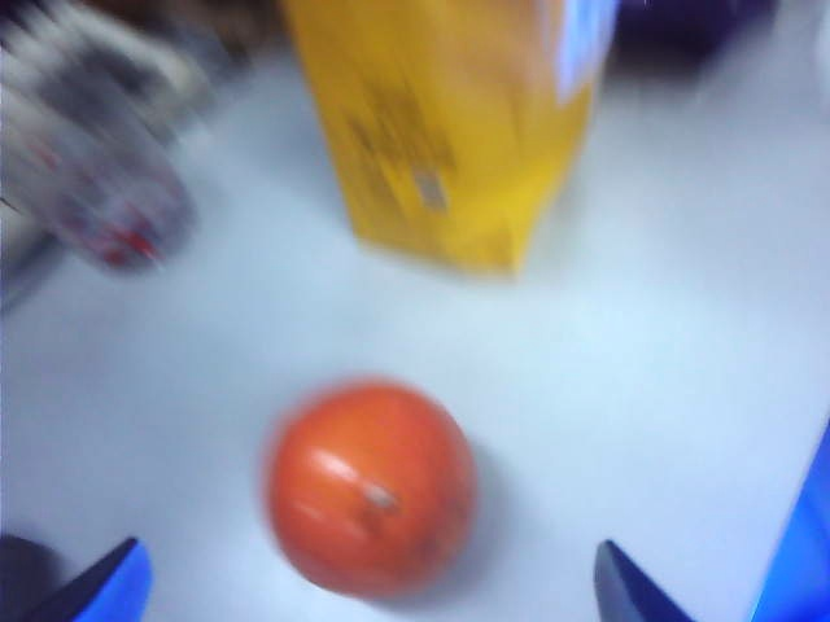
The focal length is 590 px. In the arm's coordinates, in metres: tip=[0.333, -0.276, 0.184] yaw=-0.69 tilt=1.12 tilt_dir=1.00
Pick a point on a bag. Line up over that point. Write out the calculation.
Bag: at (448, 130)
Where the gripper would land: below the picture
Offset right in the picture: about 0.004 m
Offset up in the picture: about 0.162 m
Picture right, in the arm's axes = (cos(yaw), sin(yaw)) = (cos(-0.69), sin(-0.69)) = (0.771, -0.637)
Picture up, in the arm's axes = (-sin(yaw), cos(yaw)) = (0.637, 0.771)
Move = offset right * picture right + offset up * picture up = 0.004 * (0.771, -0.637) + 0.162 * (0.637, 0.771) = (0.106, 0.122) m
New position = tip + move = (0.333, -0.276) + (0.106, 0.122) = (0.439, -0.154) m
Distance to move = sqrt(0.106^2 + 0.122^2) = 0.162 m
Lined up to begin with (within 0.02 m)? 0.162 >= 0.02, so no
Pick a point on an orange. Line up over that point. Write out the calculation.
Orange: at (370, 486)
Where the gripper would land: below the picture
Offset right in the picture: about -0.026 m
Offset up in the picture: about 0.035 m
Picture right, in the arm's axes = (cos(yaw), sin(yaw)) = (cos(-0.69), sin(-0.69)) = (0.771, -0.637)
Picture up, in the arm's axes = (-sin(yaw), cos(yaw)) = (0.637, 0.771)
Move = offset right * picture right + offset up * picture up = -0.026 * (0.771, -0.637) + 0.035 * (0.637, 0.771) = (0.002, 0.044) m
New position = tip + move = (0.333, -0.276) + (0.002, 0.044) = (0.335, -0.232) m
Distance to move = sqrt(0.002^2 + 0.044^2) = 0.044 m
Lined up to begin with (within 0.02 m)? 0.044 >= 0.02, so no
